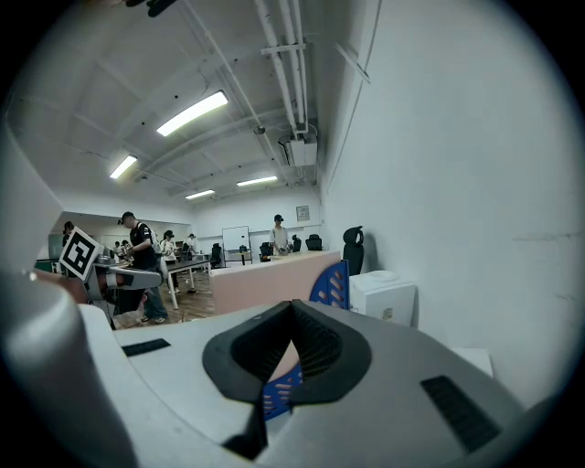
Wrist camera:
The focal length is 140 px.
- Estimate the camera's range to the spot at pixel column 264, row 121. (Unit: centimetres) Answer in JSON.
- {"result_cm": 241.5}
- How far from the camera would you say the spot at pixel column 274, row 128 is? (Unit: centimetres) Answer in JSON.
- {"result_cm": 246.4}
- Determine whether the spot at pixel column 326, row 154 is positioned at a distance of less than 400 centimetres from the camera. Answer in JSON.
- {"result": true}
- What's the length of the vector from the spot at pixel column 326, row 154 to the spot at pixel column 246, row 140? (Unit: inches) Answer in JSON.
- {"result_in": 77.1}
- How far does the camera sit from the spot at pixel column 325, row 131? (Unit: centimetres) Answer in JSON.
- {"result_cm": 237.4}
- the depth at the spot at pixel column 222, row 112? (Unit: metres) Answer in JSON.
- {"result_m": 2.048}
